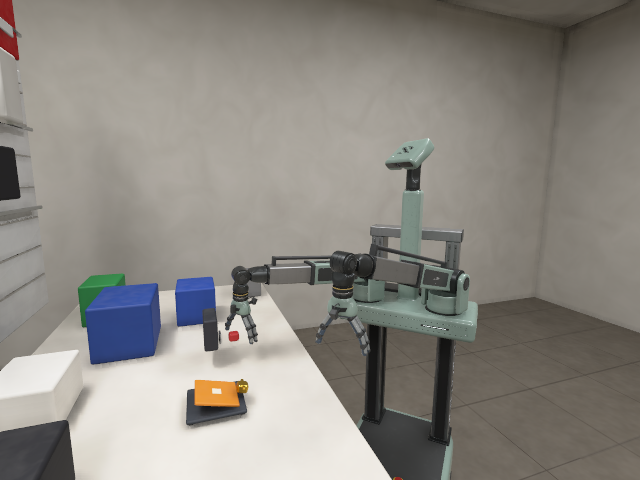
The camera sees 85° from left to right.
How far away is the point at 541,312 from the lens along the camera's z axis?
422.8 cm

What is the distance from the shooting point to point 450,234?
1.58 m

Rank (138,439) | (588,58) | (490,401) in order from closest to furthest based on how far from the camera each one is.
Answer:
(138,439), (490,401), (588,58)

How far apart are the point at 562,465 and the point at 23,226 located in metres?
3.13

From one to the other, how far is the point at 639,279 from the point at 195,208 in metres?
4.54

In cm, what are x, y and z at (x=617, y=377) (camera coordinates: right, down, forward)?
(239.8, 110.8, 282.0)

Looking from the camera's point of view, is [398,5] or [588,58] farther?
[588,58]

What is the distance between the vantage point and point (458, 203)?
13.543 feet

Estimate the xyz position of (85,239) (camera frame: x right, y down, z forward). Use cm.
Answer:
(-195.0, -0.4, 290.9)

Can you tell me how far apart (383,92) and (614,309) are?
3487mm

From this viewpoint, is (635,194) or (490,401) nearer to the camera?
(490,401)

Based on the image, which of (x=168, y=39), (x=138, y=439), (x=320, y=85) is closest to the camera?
(x=138, y=439)

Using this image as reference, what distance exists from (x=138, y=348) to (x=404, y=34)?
12.129ft

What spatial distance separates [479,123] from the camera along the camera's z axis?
404.8 centimetres

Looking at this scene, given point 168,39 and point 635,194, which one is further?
point 635,194

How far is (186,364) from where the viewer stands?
1.32m

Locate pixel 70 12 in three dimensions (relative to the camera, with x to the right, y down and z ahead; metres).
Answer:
(-1.884, -1.718, 2.642)

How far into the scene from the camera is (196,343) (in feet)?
4.90

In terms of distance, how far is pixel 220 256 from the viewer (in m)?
3.30

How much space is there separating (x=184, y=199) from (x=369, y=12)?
252.7 cm

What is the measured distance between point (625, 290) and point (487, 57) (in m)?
2.96

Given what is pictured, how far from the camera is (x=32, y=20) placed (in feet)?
8.45

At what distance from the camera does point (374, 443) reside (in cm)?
173.2
